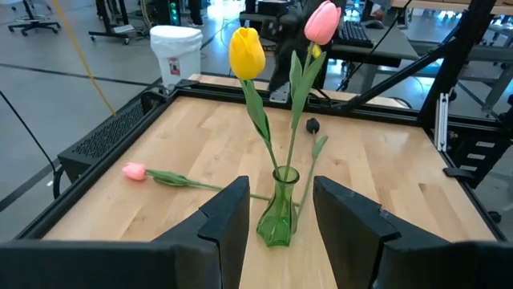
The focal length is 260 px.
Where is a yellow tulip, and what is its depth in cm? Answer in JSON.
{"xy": [246, 54], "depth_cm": 21.8}
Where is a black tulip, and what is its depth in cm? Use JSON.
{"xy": [313, 124], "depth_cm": 67.7}
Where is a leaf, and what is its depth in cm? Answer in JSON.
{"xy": [313, 71], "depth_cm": 30.4}
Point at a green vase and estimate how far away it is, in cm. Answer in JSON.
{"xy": [276, 227], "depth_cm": 39.1}
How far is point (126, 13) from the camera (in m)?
4.361
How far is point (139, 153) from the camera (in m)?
0.567
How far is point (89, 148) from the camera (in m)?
1.018
